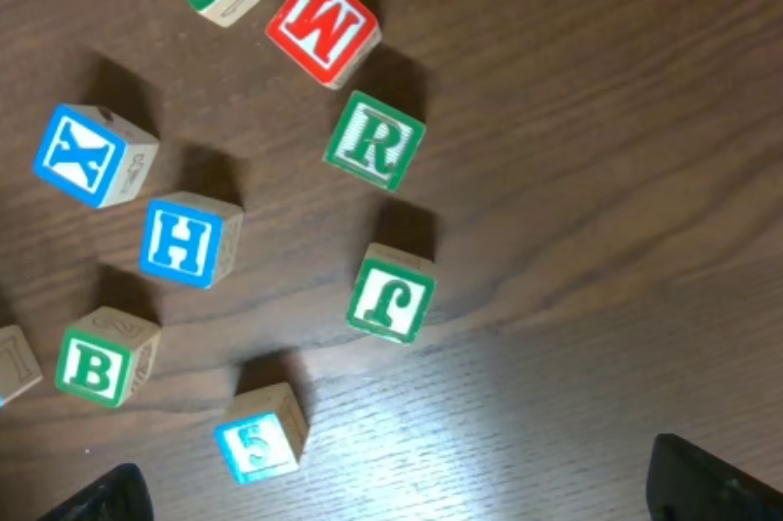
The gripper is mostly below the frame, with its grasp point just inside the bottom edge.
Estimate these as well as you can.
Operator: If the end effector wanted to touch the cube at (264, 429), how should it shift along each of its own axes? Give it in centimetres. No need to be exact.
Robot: In the gripper frame, the offset from the fingertips to the cube at (264, 429) is 5cm left, 9cm down and 13cm forward.
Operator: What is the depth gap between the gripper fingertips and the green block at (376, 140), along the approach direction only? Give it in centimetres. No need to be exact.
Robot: In the gripper's forward direction, the gap from the tips to the green block at (376, 140) measures 14cm.
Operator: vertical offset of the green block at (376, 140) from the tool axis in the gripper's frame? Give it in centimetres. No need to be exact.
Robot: The up/down move of the end effector in its own frame that lines it up with the green block at (376, 140) is 3cm up.
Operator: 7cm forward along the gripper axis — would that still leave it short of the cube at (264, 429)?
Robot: yep
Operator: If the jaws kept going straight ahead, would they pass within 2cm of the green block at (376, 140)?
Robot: nope
